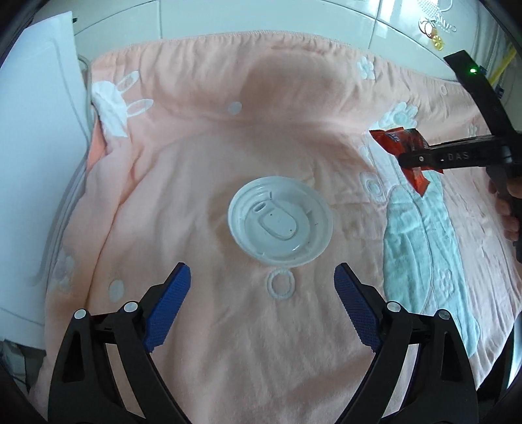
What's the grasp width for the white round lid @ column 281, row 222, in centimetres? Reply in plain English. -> The width of the white round lid @ column 281, row 222 is 9.6 centimetres.
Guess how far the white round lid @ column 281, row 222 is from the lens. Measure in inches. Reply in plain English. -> From where the picture was taken, the white round lid @ column 281, row 222 is about 7.5 inches away.
